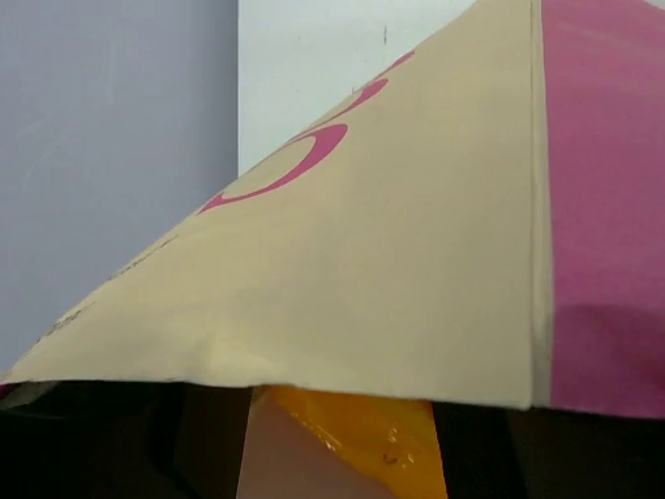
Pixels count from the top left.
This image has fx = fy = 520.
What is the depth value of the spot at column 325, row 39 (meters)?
approximately 0.437 m
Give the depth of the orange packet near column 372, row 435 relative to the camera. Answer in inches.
approximately 8.0 in
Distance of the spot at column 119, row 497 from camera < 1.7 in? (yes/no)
no
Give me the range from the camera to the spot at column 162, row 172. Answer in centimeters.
approximately 54.8 cm
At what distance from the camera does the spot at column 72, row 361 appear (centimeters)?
approximately 8.2 cm
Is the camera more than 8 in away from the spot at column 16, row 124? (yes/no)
yes
